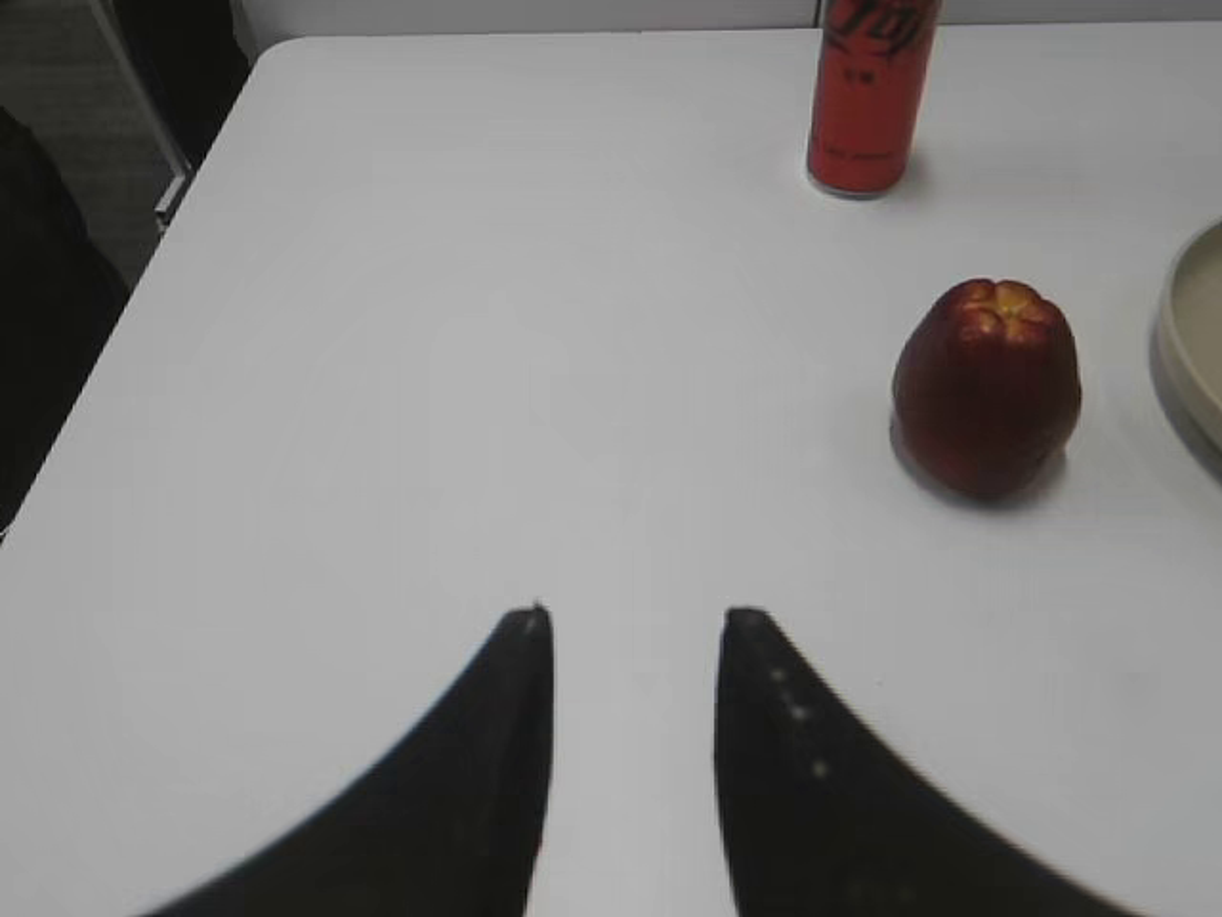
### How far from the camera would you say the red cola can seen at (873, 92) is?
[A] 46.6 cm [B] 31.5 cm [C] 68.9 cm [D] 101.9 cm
A

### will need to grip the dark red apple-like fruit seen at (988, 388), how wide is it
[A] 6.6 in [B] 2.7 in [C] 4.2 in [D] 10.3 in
B

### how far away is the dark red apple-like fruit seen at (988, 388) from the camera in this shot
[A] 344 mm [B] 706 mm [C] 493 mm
A

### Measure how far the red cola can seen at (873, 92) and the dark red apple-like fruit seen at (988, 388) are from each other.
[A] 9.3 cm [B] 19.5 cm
B

